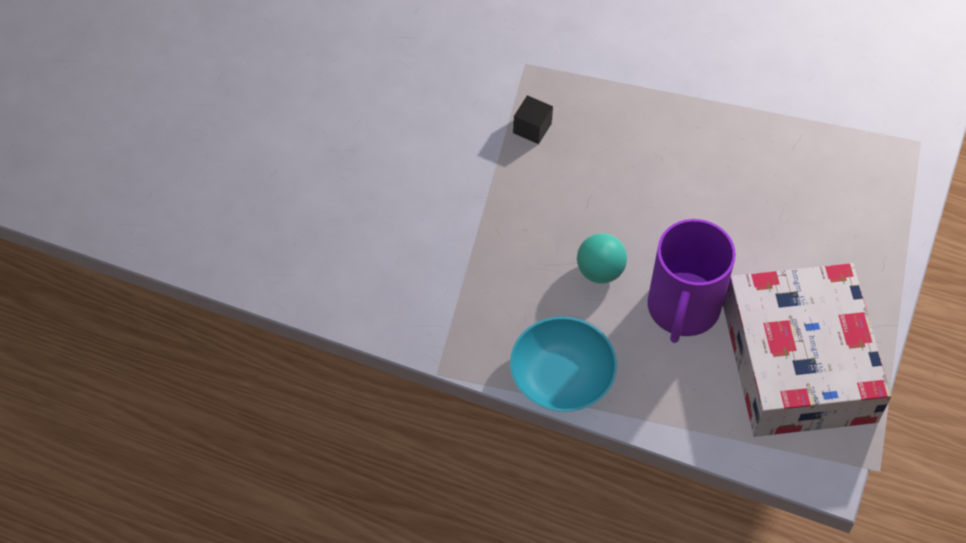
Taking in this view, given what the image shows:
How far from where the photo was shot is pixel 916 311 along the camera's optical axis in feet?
8.950

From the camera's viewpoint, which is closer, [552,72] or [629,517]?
[552,72]

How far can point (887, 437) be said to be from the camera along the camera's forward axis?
2609mm

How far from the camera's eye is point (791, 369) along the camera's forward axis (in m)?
1.755

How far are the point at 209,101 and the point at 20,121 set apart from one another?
0.226 m

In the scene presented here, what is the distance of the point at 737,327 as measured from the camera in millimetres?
1805

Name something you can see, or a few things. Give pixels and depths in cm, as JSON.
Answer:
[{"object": "ball", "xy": [601, 258], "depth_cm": 183.7}, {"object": "mug", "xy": [691, 262], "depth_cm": 186.4}]

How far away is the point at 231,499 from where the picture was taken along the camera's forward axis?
8.333 ft

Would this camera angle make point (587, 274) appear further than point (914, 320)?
No

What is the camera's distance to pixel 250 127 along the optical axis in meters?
1.988

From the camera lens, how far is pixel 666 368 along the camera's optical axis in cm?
182.6

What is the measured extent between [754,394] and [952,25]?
624mm

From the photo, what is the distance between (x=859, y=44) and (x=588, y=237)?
1.481 ft

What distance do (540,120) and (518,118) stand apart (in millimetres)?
27

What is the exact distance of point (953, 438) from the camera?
2.610m

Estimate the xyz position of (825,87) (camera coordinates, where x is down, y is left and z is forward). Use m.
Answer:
(-0.225, -0.419, 2.030)

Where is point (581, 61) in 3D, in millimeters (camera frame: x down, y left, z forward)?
(-260, -122, 2046)

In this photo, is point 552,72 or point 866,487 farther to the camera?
point 866,487
